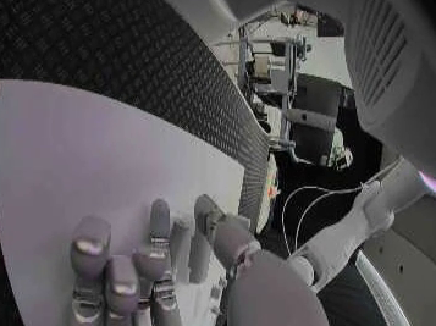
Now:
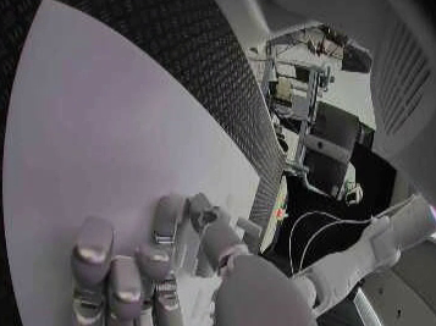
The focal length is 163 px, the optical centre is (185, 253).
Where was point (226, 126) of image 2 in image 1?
[202, 132]
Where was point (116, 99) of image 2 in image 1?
[88, 154]
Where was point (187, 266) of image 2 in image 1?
[181, 277]
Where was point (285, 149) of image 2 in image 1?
[268, 131]
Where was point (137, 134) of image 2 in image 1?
[114, 178]
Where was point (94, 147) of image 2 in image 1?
[76, 205]
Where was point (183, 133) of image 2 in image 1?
[159, 159]
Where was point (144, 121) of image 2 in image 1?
[118, 163]
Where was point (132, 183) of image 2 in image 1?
[117, 223]
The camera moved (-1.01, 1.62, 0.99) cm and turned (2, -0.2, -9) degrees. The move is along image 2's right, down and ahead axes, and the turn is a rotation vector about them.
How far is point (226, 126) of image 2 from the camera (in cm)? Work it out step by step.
Match in image 1: (202, 132)
Lens distortion: too large to triangulate
Estimated depth ≈ 16.6 cm
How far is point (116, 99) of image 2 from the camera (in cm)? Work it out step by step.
Match in image 1: (88, 154)
Lens distortion: too large to triangulate
Estimated depth ≈ 6.9 cm
